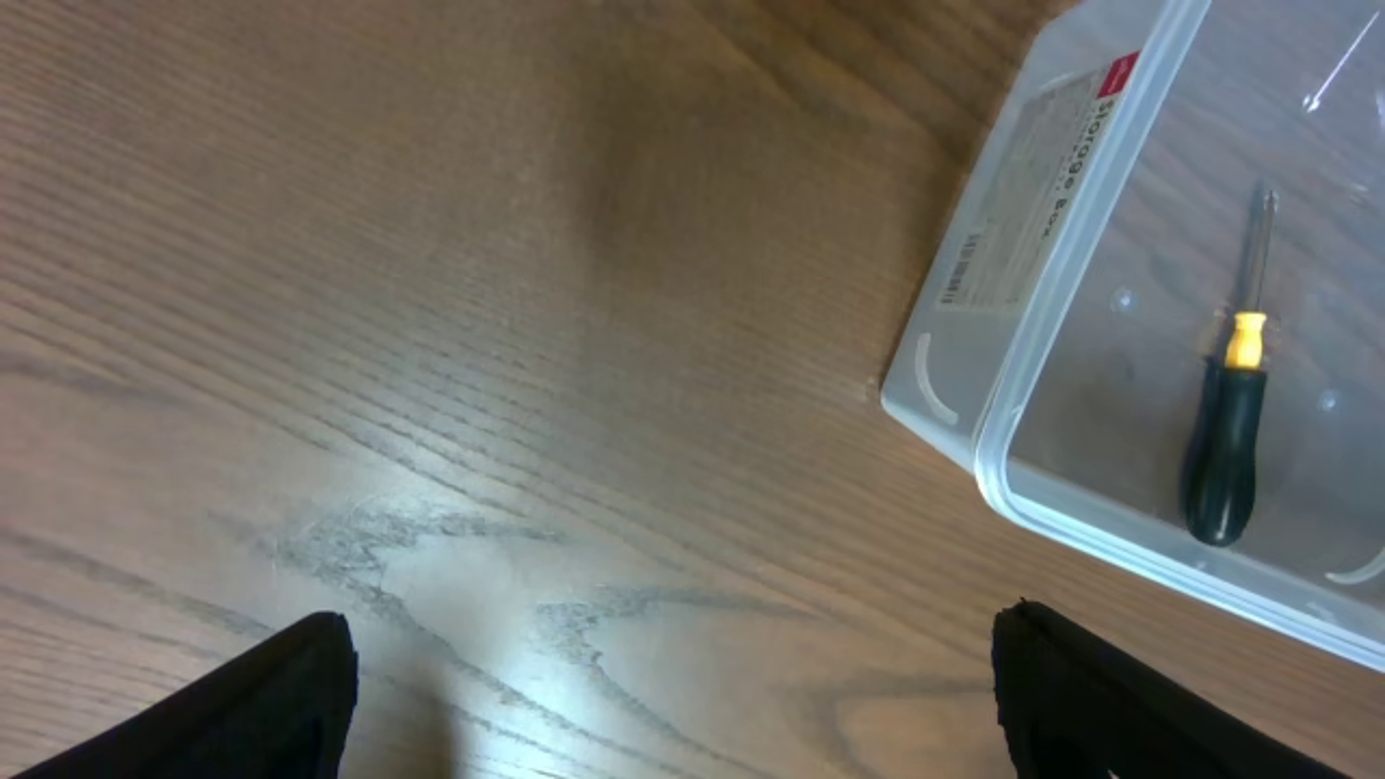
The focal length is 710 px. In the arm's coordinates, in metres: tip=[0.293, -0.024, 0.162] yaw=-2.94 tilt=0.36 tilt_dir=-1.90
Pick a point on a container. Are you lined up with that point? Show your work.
Container: pixel (1003, 355)
Spot straight below the gripper: (610, 412)
Gap right in the image ≈ 0.099 m
Gap up in the image ≈ 0.030 m
Image right, in the arm's axes = (cos(yaw), sin(yaw)) = (cos(-2.94), sin(-2.94)) = (-0.980, -0.200)
Image up, in the arm's axes = (-sin(yaw), cos(yaw)) = (0.200, -0.980)
Move = gap right × image right + gap up × image up = 0.099 × (-0.980, -0.200) + 0.030 × (0.200, -0.980) = (-0.091, -0.049) m
Goal = tip + move = (0.293, -0.024) + (-0.091, -0.049) = (0.202, -0.073) m
Distance to move = √((-0.091)² + (-0.049)²) = 0.103 m
Lined up (within 0.02 m)? 0.103 ≥ 0.02, so no
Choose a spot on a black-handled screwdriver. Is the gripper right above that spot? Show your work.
Black-handled screwdriver: pixel (1219, 505)
Spot straight below the gripper: (610, 412)
Gap right in the image ≈ 0.256 m
Gap up in the image ≈ -0.042 m
Image right, in the arm's axes = (cos(yaw), sin(yaw)) = (cos(-2.94), sin(-2.94)) = (-0.980, -0.200)
Image up, in the arm's axes = (-sin(yaw), cos(yaw)) = (0.200, -0.980)
Move = gap right × image right + gap up × image up = 0.256 × (-0.980, -0.200) + (-0.042) × (0.200, -0.980) = (-0.259, -0.010) m
Goal = tip + move = (0.293, -0.024) + (-0.259, -0.010) = (0.034, -0.034) m
Distance to move = √((-0.259)² + (-0.010)²) = 0.259 m
Lined up (within 0.02 m)? 0.259 ≥ 0.02, so no
